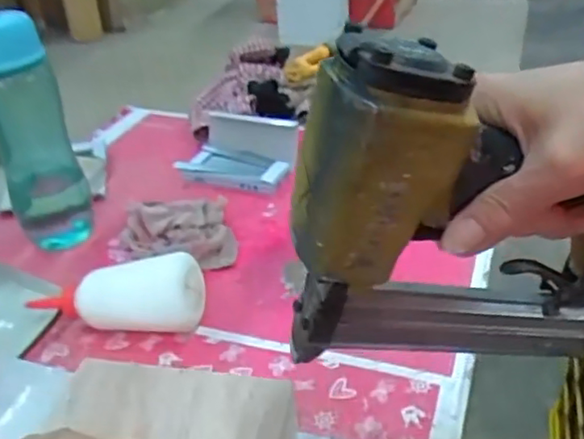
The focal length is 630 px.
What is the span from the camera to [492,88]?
0.28m

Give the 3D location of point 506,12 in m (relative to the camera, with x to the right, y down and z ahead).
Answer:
(0.466, -0.449, 1.357)

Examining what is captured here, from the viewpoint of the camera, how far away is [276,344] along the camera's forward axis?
512mm

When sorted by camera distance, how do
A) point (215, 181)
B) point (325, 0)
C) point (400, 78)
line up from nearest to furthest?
point (400, 78) < point (215, 181) < point (325, 0)

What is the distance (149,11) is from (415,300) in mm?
1319

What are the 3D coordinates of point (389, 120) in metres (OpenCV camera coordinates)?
(0.037, -0.038, 0.238)

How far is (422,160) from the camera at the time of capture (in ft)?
0.82

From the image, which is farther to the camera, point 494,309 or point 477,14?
point 477,14

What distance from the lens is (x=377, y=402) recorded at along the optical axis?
45.2 cm

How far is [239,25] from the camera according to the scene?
1.37 meters

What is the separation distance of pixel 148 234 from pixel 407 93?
44.9cm

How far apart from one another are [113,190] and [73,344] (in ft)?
0.89

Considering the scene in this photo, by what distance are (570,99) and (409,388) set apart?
26.2 cm

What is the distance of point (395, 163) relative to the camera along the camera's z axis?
249 mm

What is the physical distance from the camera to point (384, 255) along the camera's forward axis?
0.28 metres

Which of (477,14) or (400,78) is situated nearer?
(400,78)

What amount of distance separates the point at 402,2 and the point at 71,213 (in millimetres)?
861

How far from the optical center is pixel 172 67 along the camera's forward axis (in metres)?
1.36

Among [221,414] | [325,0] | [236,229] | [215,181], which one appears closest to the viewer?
[221,414]

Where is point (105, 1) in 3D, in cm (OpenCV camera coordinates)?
(-39.1, -45.6, 130.8)

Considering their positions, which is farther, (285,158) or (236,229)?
(285,158)

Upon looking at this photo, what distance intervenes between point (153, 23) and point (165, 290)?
1.00 meters

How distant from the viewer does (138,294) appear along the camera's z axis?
0.52 m
